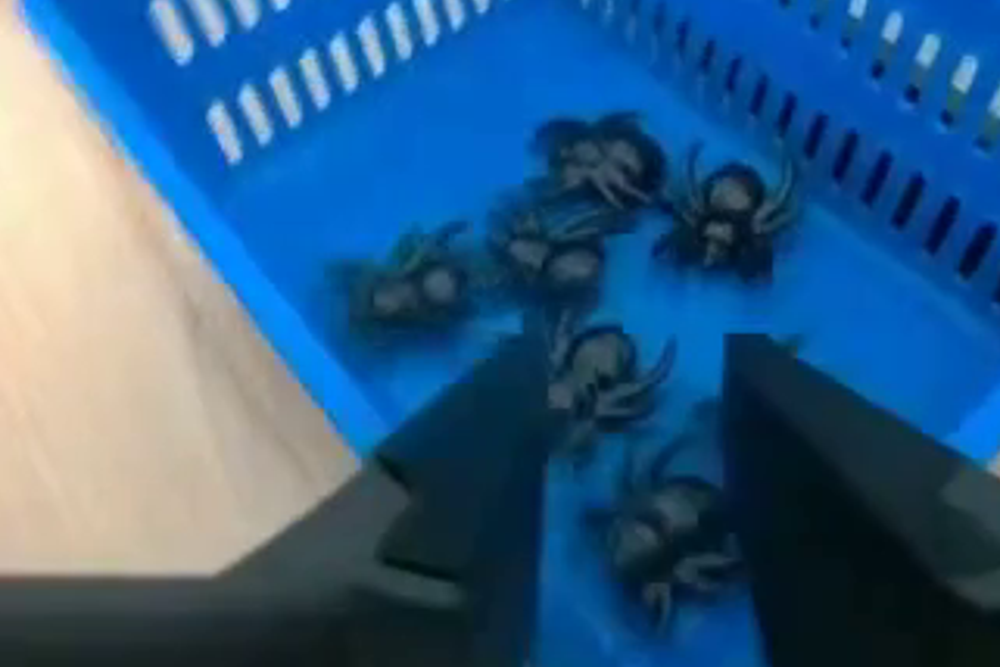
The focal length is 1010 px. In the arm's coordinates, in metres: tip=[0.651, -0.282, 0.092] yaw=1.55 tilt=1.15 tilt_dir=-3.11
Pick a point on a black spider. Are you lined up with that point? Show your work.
Black spider: pixel (596, 378)
Going straight down, the gripper lands at: (644, 601)
Gap right in the image ≈ -0.005 m
Gap up in the image ≈ 0.036 m
Image right, in the arm's axes = (cos(yaw), sin(yaw)) = (cos(1.55), sin(1.55)) = (0.021, 1.000)
Image up, in the arm's axes = (-sin(yaw), cos(yaw)) = (-1.000, 0.021)
Move = gap right · image right + gap up · image up = -0.005 · (0.021, 1.000) + 0.036 · (-1.000, 0.021) = (-0.036, -0.004) m
New position = tip + move = (0.651, -0.282) + (-0.036, -0.004) = (0.615, -0.286) m
Length of the move = √((-0.036)² + (-0.004)²) = 0.036 m
Lined up (within 0.02 m)? 0.036 ≥ 0.02, so no
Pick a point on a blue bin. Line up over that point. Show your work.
Blue bin: pixel (652, 229)
Going straight down, the gripper lands at: (644, 601)
Gap right in the image ≈ 0.008 m
Gap up in the image ≈ 0.069 m
Image right, in the arm's axes = (cos(yaw), sin(yaw)) = (cos(1.55), sin(1.55)) = (0.021, 1.000)
Image up, in the arm's axes = (-sin(yaw), cos(yaw)) = (-1.000, 0.021)
Move = gap right · image right + gap up · image up = 0.008 · (0.021, 1.000) + 0.069 · (-1.000, 0.021) = (-0.069, 0.009) m
New position = tip + move = (0.651, -0.282) + (-0.069, 0.009) = (0.582, -0.273) m
Length of the move = √((-0.069)² + 0.009²) = 0.070 m
Lined up before the move (within 0.02 m)? 0.070 ≥ 0.02, so no
